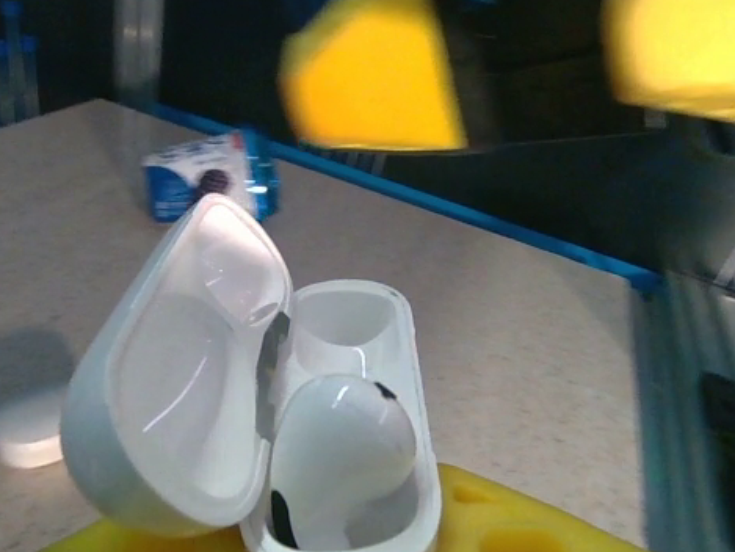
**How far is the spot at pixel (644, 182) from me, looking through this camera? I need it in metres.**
Depth: 0.698 metres.

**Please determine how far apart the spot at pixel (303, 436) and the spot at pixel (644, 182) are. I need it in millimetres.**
roughly 722 millimetres

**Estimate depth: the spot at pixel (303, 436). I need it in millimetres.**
That's 61 millimetres.

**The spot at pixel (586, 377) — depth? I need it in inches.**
Roughly 20.1 inches.

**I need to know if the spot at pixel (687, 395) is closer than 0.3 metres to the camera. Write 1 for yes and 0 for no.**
0

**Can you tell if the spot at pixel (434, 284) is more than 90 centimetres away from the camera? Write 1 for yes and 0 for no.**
0

